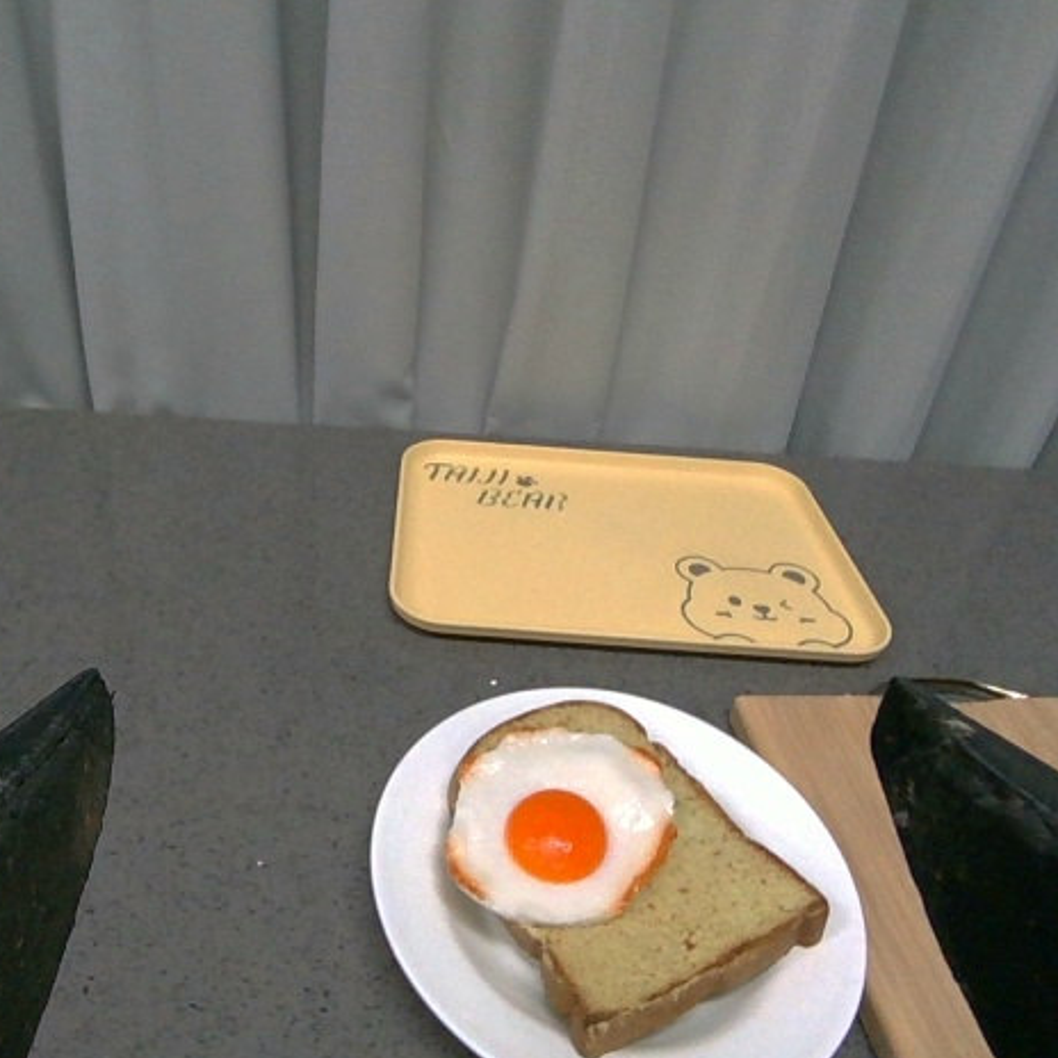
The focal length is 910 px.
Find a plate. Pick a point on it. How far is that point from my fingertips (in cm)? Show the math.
Where the fingertips would meet: pixel (494, 705), depth ~ 10.2 cm
Plate: pixel (776, 1027), depth ~ 33.3 cm
Ahead = object depth - fingertip depth = 33.3 - 10.2 = 23.1 cm
Right of the fingertips ~ 12.8 cm
Down from the fingertips ~ 16.1 cm
Total distance = sqrt(ahead**2 + right**2 + down**2) = sqrt(23.1**2 + 12.8**2 + 16.1**2) = 30.9 cm
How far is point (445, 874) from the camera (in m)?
0.378
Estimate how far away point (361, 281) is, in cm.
68.2
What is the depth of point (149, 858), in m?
0.401
